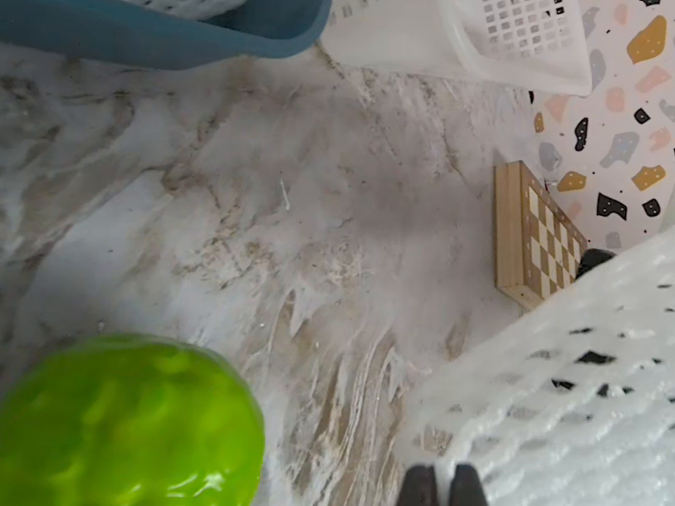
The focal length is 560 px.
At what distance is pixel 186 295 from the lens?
250mm

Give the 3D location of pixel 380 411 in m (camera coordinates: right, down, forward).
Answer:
(0.029, 0.086, 0.345)

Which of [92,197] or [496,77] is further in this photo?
[496,77]

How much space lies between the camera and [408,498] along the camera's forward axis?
0.292ft

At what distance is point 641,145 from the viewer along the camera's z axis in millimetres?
651

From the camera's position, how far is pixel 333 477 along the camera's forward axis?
30.8 cm

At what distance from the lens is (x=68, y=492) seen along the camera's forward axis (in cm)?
15.3

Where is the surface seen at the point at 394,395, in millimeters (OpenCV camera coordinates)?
(39, 81, 358)

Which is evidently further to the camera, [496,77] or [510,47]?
[510,47]

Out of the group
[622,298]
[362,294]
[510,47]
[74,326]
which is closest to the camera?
[622,298]

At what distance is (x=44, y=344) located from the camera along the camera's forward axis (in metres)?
0.208

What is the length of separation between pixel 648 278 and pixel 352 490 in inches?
9.80

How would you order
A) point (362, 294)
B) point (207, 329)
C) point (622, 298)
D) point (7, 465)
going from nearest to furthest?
1. point (622, 298)
2. point (7, 465)
3. point (207, 329)
4. point (362, 294)

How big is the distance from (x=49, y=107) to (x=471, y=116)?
1.233 feet

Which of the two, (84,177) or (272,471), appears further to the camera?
(272,471)

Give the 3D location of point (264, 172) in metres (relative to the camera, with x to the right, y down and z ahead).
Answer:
(-0.033, -0.038, 0.290)

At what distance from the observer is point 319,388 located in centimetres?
30.8

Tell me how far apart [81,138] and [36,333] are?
0.210 ft

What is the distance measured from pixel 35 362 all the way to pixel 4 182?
5.4 centimetres

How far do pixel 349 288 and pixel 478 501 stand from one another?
0.818 ft

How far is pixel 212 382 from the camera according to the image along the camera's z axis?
0.580 feet

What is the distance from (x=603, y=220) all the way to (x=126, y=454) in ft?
2.212

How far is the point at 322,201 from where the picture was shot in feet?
1.061
